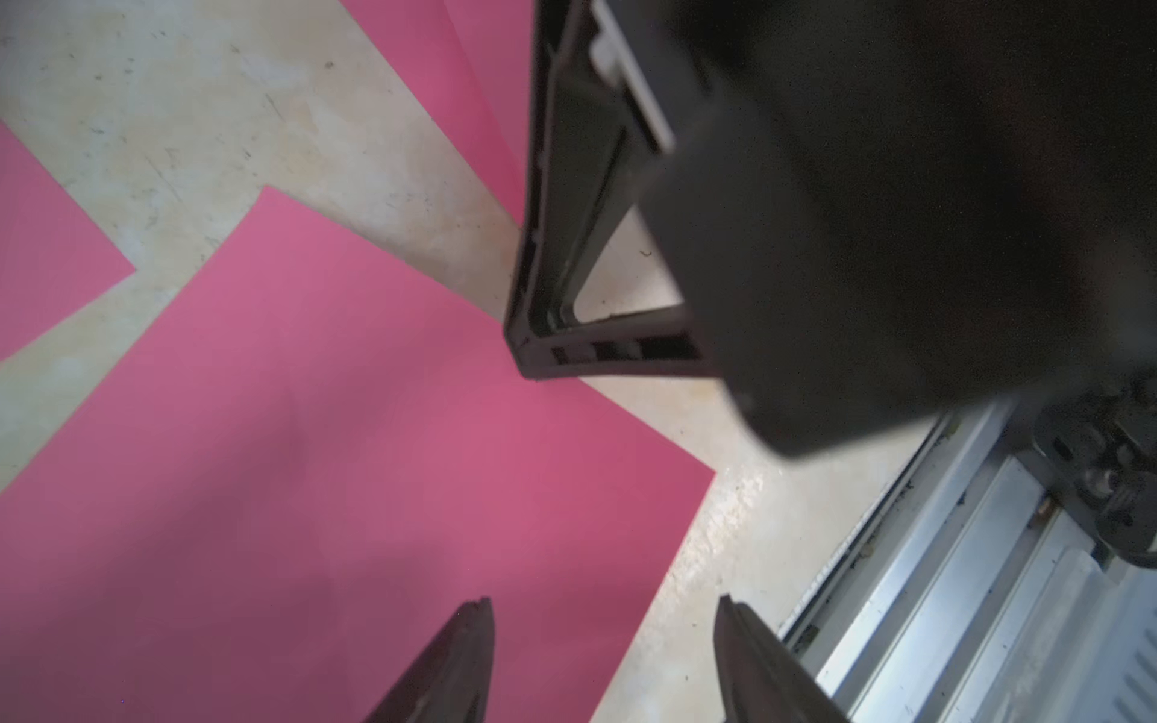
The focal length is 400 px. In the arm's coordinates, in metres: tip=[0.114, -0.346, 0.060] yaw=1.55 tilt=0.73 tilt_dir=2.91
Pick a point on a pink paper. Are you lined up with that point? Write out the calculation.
Pink paper: at (315, 470)
Going straight down, the gripper lands at: (563, 565)
Error right in the image ≈ -0.082 m
Error up in the image ≈ 0.030 m
Image right, in the arm's axes = (cos(yaw), sin(yaw)) = (cos(1.55), sin(1.55)) = (0.021, 1.000)
Image up, in the arm's axes = (-sin(yaw), cos(yaw)) = (-1.000, 0.021)
Move = error right × image right + error up × image up = -0.082 × (0.021, 1.000) + 0.030 × (-1.000, 0.021) = (-0.032, -0.081) m
New position = tip + move = (0.114, -0.346) + (-0.032, -0.081) = (0.082, -0.427) m
Distance to move = √((-0.032)² + (-0.081)²) = 0.087 m
Lined up (within 0.02 m)? 0.087 ≥ 0.02, so no
